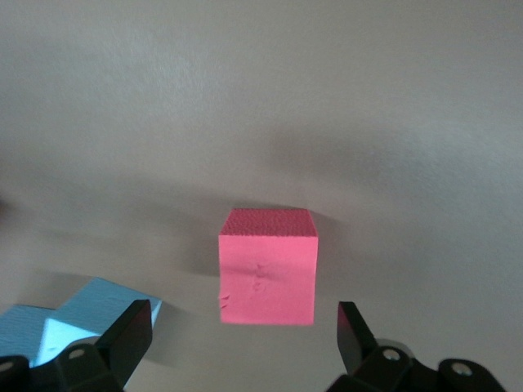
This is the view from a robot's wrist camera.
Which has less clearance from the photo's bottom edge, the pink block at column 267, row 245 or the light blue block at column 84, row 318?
The light blue block.

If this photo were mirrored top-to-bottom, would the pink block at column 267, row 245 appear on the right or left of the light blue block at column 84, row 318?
Right.

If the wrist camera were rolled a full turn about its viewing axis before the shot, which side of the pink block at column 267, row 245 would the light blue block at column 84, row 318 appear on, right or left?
Left.

